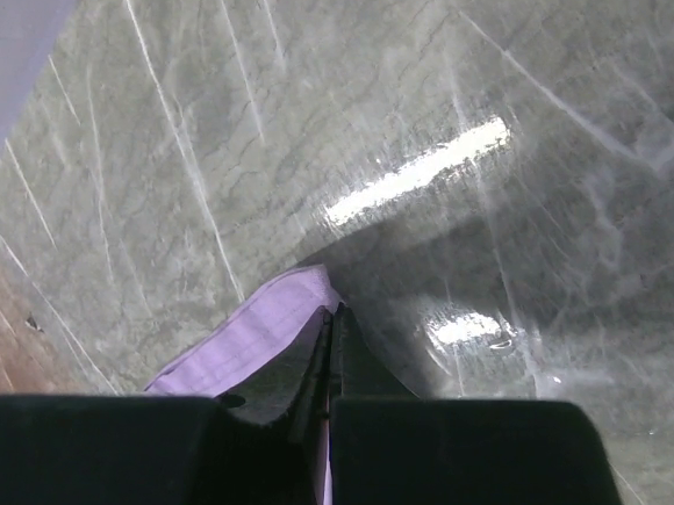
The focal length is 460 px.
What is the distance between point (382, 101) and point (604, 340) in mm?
89

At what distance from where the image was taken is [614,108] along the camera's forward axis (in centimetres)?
9.9

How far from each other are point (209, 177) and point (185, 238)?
3.8 cm

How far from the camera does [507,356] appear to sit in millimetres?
139

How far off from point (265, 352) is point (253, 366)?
0.045 ft

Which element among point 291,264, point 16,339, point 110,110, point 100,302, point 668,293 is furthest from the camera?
point 16,339

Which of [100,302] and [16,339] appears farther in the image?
[16,339]

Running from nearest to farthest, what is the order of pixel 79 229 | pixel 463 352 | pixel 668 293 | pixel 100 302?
pixel 668 293 → pixel 463 352 → pixel 79 229 → pixel 100 302

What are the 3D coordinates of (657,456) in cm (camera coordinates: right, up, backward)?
(9.1, -5.8, -12.5)

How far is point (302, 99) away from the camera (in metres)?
0.142

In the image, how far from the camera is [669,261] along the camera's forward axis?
0.104 m

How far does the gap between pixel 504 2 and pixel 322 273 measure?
100 millimetres

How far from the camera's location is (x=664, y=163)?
0.098 meters

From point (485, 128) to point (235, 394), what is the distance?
0.286 feet

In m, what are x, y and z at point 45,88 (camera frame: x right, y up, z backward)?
(-0.135, 0.076, -0.215)

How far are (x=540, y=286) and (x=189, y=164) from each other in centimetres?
13.5

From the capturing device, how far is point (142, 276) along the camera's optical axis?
9.29 inches

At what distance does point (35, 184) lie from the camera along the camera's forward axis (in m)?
0.258

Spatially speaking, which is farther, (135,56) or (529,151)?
(135,56)

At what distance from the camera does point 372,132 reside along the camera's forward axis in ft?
0.438

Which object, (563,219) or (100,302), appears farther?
(100,302)

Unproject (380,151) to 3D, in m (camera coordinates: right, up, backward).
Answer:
(0.013, 0.030, -0.135)

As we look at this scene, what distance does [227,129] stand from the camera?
0.164 meters
